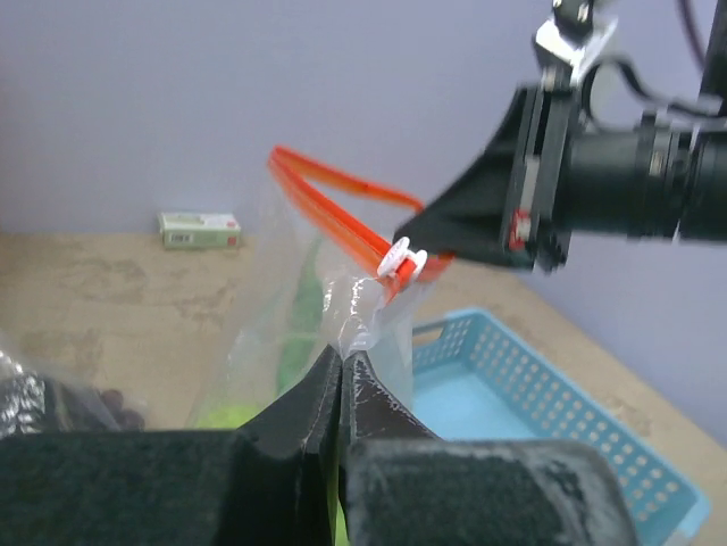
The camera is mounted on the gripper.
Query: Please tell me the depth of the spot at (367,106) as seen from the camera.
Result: I'd say 733 mm.
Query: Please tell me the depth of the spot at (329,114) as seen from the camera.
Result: I'd say 710 mm.
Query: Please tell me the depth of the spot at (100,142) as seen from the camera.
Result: I'd say 583 mm.
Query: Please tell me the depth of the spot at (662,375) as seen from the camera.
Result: I'd say 690 mm.
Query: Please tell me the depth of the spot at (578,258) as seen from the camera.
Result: I'd say 808 mm.
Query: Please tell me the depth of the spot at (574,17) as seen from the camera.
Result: I'd say 247 mm.
